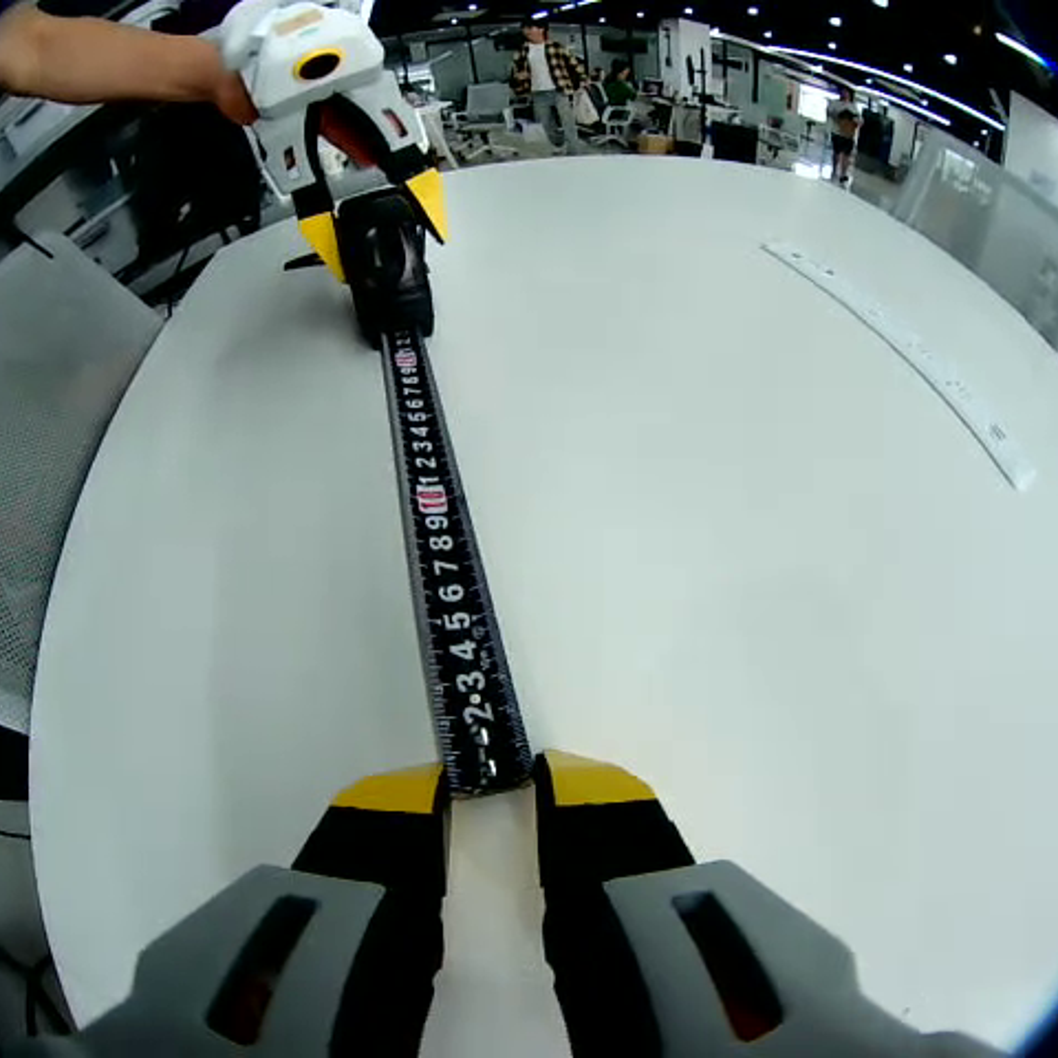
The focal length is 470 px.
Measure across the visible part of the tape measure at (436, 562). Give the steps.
Real size ≈ 2.3 cm
Opposite edges: (410, 569), (479, 552)
Size in pixels = √((479 − 410)² + (569 − 552)²) = 71 px
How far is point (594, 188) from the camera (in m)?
0.415
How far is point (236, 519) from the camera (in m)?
0.197
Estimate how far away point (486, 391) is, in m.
0.220
